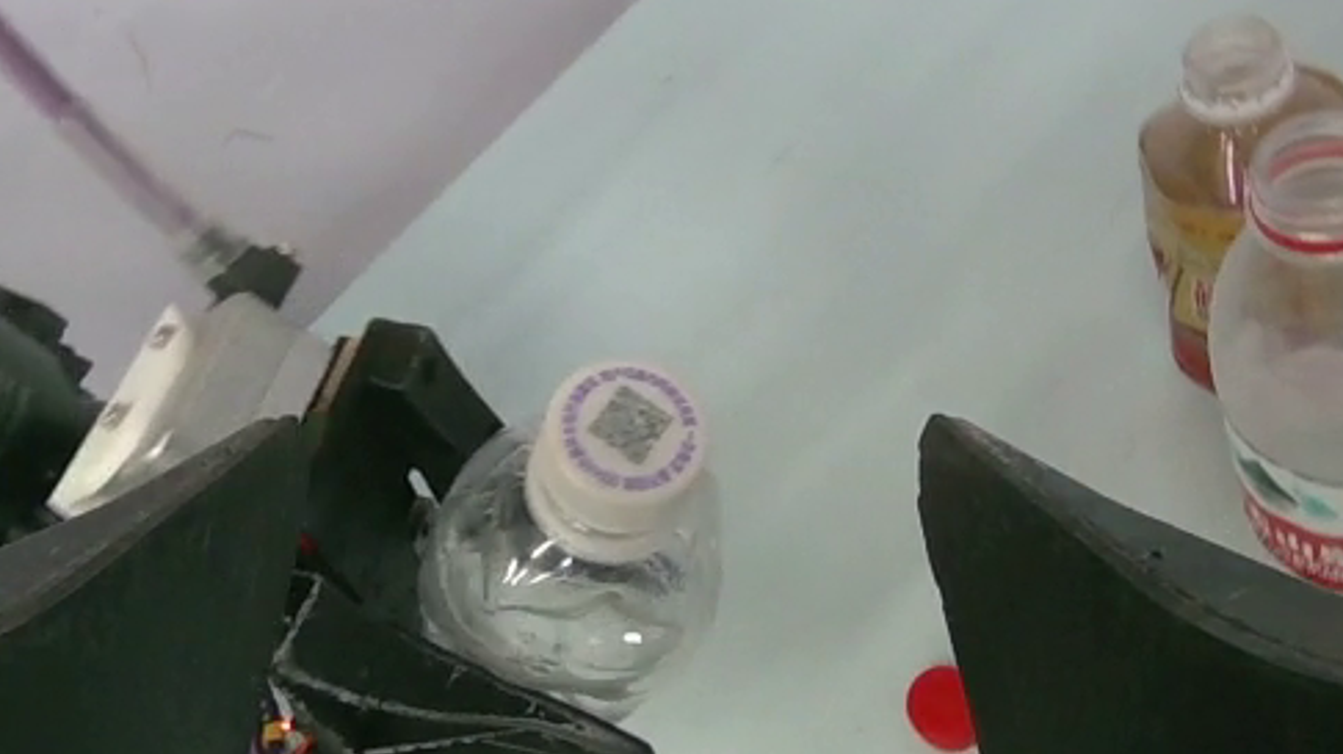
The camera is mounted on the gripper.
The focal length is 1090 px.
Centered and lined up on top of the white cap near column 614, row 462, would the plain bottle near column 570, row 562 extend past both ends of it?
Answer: Yes
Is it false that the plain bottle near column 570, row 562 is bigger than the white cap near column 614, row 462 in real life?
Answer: No
